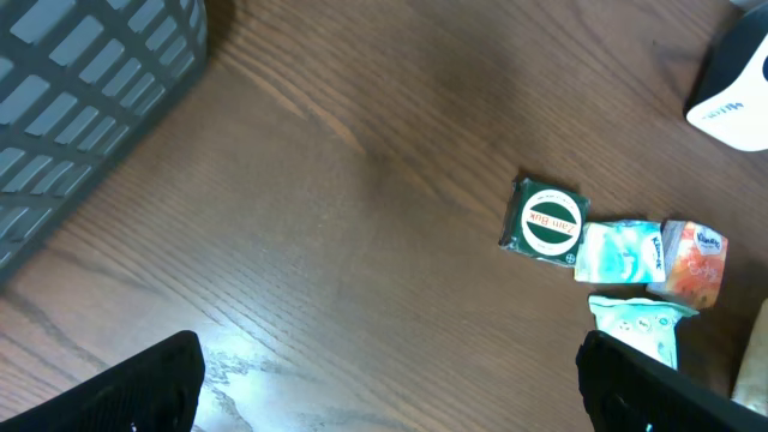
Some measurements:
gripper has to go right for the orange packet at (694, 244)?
yes
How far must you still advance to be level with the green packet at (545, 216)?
0.226 metres
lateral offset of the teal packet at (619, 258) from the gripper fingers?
right: 0.200 metres
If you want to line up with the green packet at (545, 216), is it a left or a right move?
right
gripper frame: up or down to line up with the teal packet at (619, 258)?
down
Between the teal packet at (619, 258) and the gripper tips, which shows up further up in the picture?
the teal packet at (619, 258)
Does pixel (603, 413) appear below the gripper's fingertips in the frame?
yes
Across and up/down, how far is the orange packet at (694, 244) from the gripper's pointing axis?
right: 0.274 metres / down: 0.101 metres
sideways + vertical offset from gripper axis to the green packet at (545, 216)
right: 0.134 metres / down: 0.073 metres
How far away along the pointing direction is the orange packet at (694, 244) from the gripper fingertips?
0.229 metres
